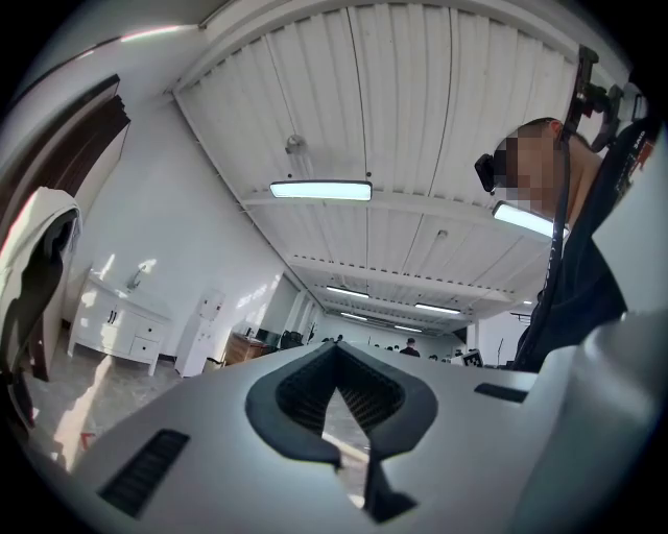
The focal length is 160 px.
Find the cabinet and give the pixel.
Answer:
(116, 324)

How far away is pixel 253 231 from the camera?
2.993 metres

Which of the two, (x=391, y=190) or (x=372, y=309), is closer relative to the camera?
(x=391, y=190)

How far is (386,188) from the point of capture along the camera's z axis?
1.759m

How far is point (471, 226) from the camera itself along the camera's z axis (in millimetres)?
1745

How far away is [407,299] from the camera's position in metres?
4.524

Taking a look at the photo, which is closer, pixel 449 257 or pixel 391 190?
pixel 391 190

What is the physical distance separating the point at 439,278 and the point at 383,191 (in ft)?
7.972

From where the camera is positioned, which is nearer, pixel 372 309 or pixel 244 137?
pixel 244 137

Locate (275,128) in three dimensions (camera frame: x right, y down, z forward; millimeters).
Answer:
(-683, -1578, 1416)

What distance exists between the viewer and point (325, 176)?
6.111 ft

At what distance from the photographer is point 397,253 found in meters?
2.797

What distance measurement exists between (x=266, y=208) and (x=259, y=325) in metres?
2.769

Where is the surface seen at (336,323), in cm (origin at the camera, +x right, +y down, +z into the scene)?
(9.0, 232.4, 598.9)

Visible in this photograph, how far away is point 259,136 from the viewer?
1515mm

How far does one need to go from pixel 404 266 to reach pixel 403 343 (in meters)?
3.929

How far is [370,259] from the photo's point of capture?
10.519 ft

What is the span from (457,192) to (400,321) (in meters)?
5.017
